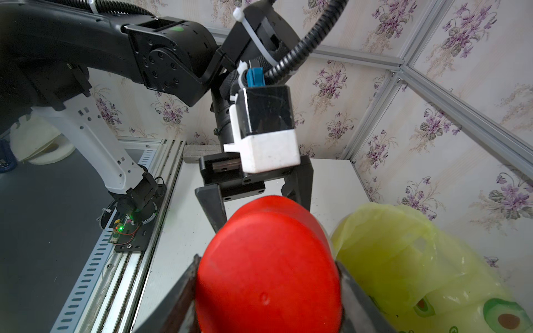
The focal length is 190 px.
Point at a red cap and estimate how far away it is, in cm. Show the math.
Location: (269, 285)
Edge pixels: (200, 264), (334, 264)
Size in the image = 334 − 200 = 134 px
Real size ≈ 5.6 cm
Distance from the camera = focal length × real size / size in the image = 190 × 5.6 / 134 = 7.9 cm
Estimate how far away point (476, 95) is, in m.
0.44
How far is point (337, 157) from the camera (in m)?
0.90
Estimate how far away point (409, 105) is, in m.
0.61
